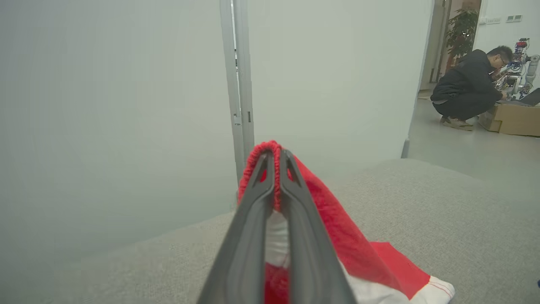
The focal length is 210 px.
What is the depth value of the point at (x=344, y=127)? Tell me briefly.
905 mm, roughly.
Quick one: depth of the point at (x=486, y=250)? Answer in a sentence.
The point at (x=486, y=250) sits about 296 mm away.
Need the closer of the point at (x=475, y=219) and the point at (x=287, y=23) to the camera. Tell me briefly.
The point at (x=475, y=219), I think.
